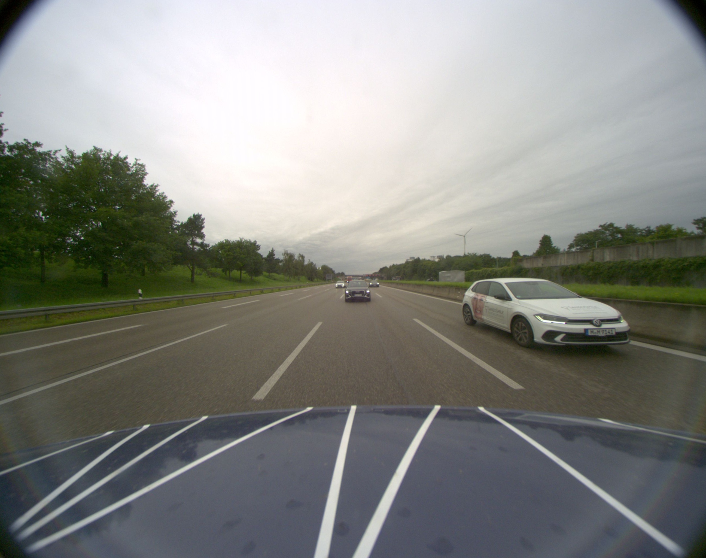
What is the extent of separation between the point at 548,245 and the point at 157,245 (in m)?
65.0

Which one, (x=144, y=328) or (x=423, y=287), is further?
(x=423, y=287)

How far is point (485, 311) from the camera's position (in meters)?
7.44

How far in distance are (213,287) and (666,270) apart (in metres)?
59.3

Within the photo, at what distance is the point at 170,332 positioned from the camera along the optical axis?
8.94 metres

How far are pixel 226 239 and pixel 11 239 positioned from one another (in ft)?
124

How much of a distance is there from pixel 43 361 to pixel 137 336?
2.48m

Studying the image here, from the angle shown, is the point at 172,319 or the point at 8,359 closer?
the point at 8,359

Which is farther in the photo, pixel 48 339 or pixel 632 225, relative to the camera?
pixel 632 225

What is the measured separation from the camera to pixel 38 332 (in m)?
9.54

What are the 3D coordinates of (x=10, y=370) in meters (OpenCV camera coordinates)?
(-7.31, 1.88, 5.27)

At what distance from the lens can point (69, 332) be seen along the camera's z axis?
9.40m

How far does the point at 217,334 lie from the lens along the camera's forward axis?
8.22 metres

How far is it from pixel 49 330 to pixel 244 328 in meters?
8.10

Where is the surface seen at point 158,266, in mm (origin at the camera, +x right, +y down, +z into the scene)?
(-19046, -1472, 24068)

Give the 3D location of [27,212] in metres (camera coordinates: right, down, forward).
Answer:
(-18.98, -4.02, 14.40)

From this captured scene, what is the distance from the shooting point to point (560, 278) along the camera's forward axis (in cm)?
4364

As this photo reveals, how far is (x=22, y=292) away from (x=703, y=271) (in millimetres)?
60401

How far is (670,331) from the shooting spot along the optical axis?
5.21m

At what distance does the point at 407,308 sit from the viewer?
13.4 metres

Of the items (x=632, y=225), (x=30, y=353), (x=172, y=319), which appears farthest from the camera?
(x=632, y=225)

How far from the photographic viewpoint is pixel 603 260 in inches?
1428

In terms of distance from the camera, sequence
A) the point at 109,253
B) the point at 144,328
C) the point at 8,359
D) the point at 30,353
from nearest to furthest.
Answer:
the point at 8,359, the point at 30,353, the point at 144,328, the point at 109,253
